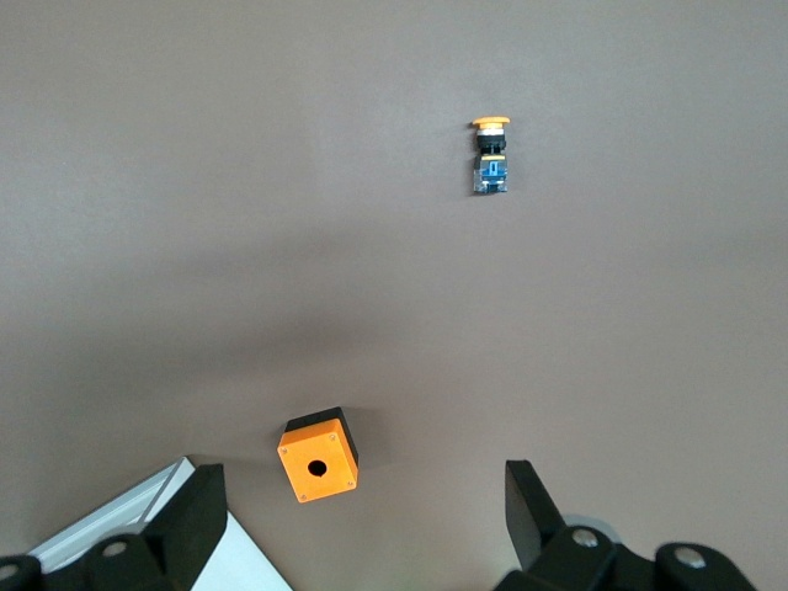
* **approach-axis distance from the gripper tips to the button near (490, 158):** 359 millimeters.
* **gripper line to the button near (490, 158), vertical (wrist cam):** Up 166 millimeters.
